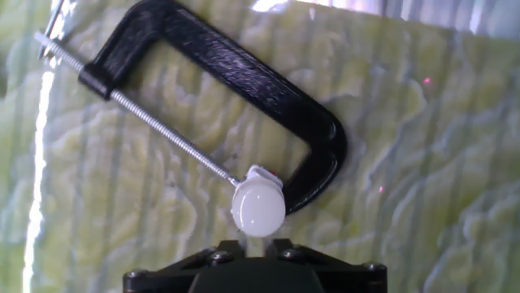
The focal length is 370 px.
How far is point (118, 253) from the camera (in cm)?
43.9
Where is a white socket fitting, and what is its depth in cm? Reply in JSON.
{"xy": [258, 203], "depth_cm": 32.3}
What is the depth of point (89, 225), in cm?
43.6
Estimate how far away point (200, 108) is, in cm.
42.4
